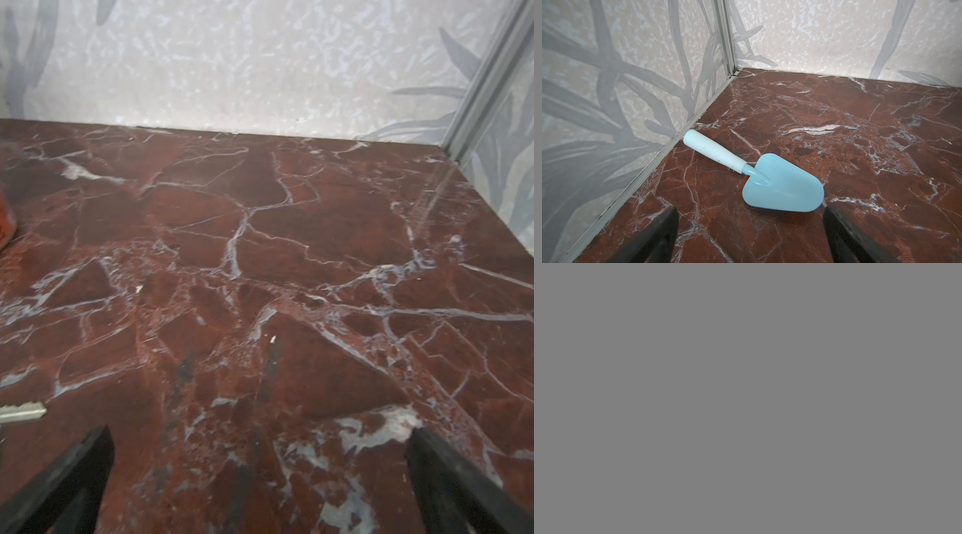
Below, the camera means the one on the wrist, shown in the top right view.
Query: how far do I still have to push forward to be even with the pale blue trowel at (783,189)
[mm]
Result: Roughly 68 mm
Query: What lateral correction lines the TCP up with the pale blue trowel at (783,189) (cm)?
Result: Right 4.0 cm
